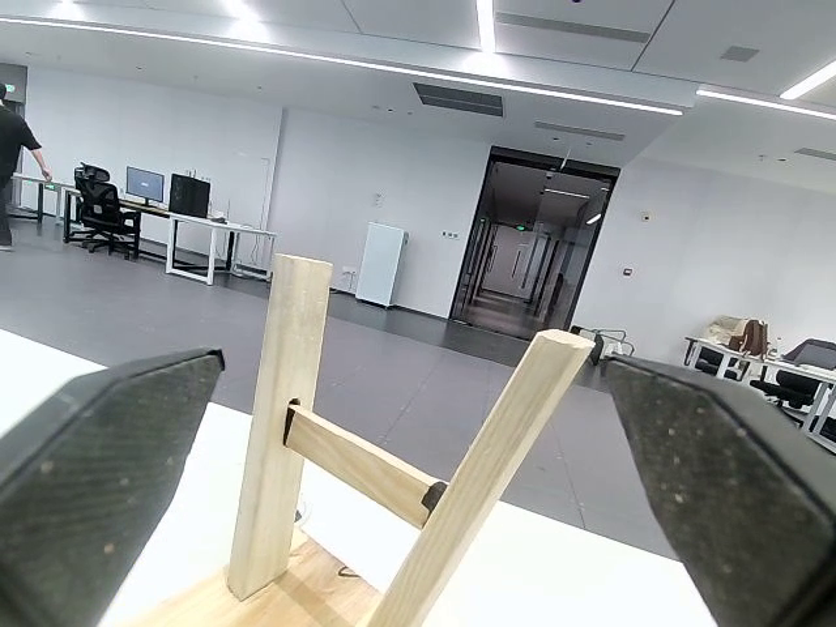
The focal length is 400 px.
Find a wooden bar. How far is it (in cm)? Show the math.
Pixel: (384, 477)
Endpoints: (348, 483), (370, 443)
Span in pixels = √((370 - 348)² + (483 - 443)²) = 46 px
Real span ≈ 2.7 cm
Depth = focal length · real span / span in pixels = 400 · 2.7 / 46 = 23.5 cm
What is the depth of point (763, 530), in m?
0.051
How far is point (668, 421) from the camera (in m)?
0.070
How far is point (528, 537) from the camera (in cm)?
39.6
